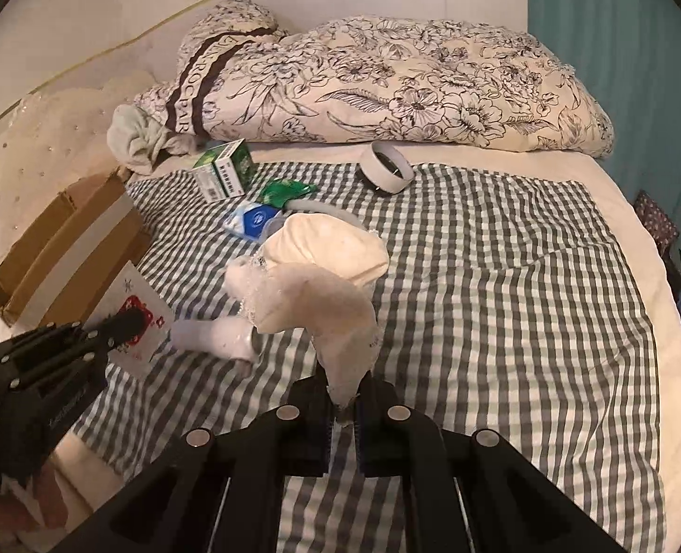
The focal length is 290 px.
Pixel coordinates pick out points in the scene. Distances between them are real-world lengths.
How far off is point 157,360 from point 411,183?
0.413 meters

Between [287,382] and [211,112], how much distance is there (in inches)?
21.92

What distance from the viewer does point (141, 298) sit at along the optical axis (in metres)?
0.172

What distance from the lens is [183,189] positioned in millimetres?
527

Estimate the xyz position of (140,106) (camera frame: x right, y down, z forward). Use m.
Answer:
(-0.579, -0.495, 0.582)

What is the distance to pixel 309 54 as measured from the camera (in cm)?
48.3

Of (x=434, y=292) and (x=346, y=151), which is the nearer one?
(x=434, y=292)

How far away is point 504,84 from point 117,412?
0.813 meters

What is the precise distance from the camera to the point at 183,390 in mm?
238

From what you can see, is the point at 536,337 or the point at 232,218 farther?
the point at 232,218

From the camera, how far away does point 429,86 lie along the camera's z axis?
44.3 cm

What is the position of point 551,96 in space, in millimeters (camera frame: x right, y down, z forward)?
(451, -389, 405)

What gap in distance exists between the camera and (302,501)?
0.167m

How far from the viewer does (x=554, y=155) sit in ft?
1.469

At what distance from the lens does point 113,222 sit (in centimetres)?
32.1

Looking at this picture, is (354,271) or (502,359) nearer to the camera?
(354,271)

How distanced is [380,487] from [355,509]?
2.5 centimetres

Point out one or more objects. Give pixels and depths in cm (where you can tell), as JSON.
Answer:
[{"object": "checked bedspread", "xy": [506, 294], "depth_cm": 26.2}, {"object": "cream lace-edged cloth", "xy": [322, 279]}]
